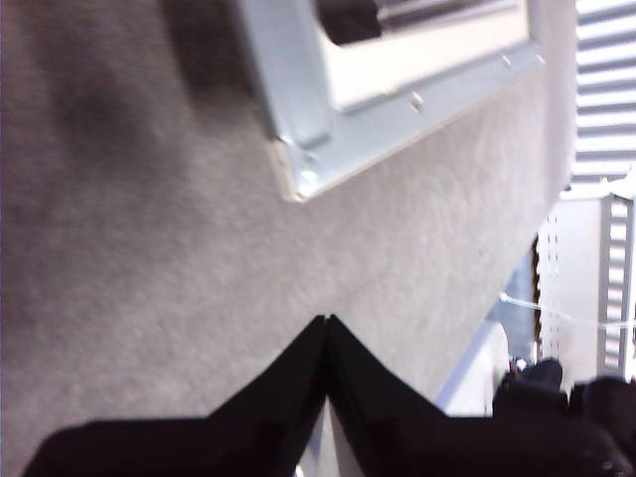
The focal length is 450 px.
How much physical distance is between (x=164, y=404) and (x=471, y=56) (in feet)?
0.74

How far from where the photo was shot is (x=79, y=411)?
140 mm

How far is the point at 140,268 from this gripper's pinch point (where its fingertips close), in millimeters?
72

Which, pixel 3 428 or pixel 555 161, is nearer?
pixel 3 428

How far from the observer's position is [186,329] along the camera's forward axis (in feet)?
0.55

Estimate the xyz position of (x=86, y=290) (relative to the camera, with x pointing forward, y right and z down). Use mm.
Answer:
(139, -73, 16)

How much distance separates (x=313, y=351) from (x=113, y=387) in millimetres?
82

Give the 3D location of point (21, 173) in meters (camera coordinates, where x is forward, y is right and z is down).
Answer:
(0.123, -0.082, -0.018)

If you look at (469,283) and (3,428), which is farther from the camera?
(469,283)

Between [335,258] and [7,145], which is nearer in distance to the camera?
[7,145]

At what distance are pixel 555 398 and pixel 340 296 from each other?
333 millimetres

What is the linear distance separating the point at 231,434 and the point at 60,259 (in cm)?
10.2

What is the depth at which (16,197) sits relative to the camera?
12.2 cm

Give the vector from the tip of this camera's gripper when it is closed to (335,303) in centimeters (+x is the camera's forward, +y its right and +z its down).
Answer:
(11.6, 0.4, 0.5)

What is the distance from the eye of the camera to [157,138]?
0.501 feet

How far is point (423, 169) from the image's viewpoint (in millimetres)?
307

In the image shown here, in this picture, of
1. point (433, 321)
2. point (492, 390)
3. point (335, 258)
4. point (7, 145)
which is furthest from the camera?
point (492, 390)

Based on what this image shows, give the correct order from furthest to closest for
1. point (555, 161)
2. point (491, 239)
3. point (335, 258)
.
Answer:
1. point (555, 161)
2. point (491, 239)
3. point (335, 258)

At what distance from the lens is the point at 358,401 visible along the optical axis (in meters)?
0.08

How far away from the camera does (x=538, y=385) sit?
0.48 meters

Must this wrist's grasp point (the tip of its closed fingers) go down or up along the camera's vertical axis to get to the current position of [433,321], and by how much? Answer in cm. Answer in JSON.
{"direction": "down", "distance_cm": 3.2}

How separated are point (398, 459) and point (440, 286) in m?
0.30

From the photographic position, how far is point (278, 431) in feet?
0.23

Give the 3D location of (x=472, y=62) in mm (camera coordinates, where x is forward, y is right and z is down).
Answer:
(245, 80, -96)

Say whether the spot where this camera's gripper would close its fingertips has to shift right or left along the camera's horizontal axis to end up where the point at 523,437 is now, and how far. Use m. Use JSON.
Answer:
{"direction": "right", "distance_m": 0.022}

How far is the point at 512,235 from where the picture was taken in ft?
1.58

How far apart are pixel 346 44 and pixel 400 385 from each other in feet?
0.40
